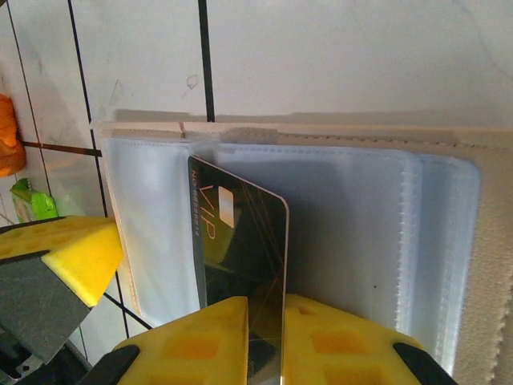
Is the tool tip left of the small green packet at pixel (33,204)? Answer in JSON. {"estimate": false}
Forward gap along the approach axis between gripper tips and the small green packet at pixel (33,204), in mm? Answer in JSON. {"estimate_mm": 137}
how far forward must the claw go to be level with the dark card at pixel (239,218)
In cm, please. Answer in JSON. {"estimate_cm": 1.1}
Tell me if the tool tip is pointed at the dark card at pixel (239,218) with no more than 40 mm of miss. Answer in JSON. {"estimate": true}
